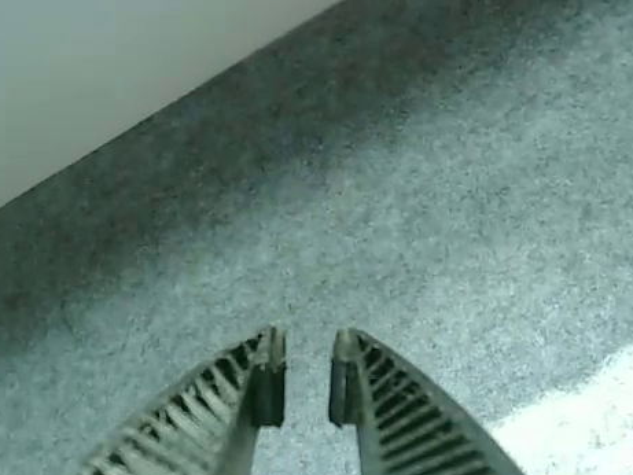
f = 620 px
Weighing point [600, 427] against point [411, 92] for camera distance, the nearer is point [600, 427].
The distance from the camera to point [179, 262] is 37.5 centimetres.
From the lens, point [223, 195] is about 38.3 centimetres away.
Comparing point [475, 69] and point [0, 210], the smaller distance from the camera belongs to point [475, 69].
